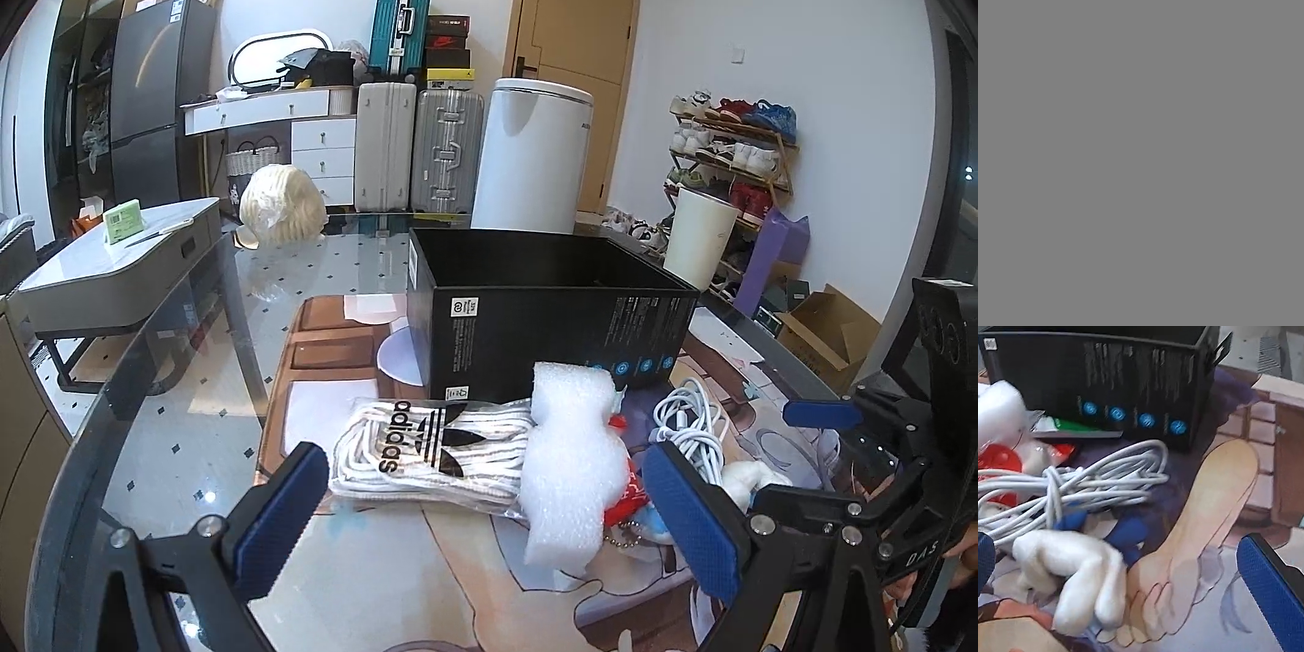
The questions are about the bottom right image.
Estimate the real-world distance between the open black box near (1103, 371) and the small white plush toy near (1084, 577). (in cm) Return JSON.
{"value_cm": 12.8}
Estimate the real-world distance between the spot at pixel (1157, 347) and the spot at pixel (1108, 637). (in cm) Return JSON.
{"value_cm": 15.8}
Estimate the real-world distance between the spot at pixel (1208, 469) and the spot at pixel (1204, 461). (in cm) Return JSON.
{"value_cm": 0.8}
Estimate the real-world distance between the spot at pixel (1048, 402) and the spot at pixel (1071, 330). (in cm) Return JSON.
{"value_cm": 11.9}
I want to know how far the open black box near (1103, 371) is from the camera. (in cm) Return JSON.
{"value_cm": 17.9}
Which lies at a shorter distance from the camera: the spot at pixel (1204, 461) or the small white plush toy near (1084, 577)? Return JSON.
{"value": "small white plush toy near (1084, 577)"}
